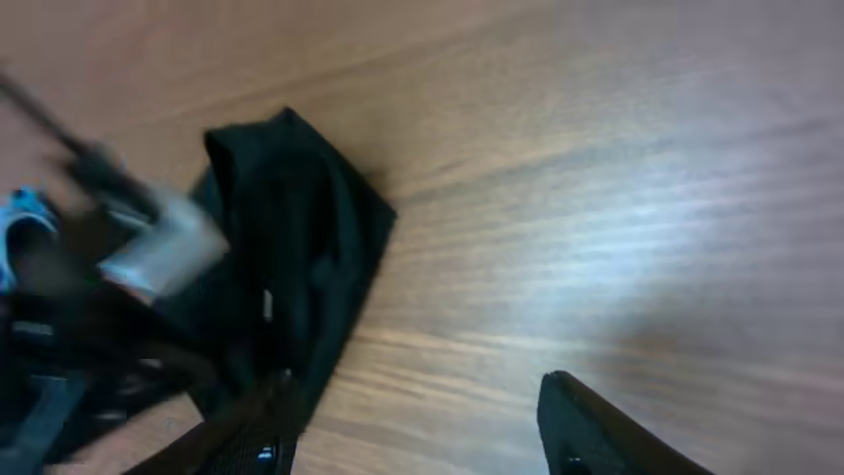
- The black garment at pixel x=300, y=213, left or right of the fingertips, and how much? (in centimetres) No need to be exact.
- My estimate is 8 cm to the left.
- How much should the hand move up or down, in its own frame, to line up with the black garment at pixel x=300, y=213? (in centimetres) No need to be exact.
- It's 4 cm down.
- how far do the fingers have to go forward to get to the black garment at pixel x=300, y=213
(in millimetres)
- The black garment at pixel x=300, y=213: 200 mm.
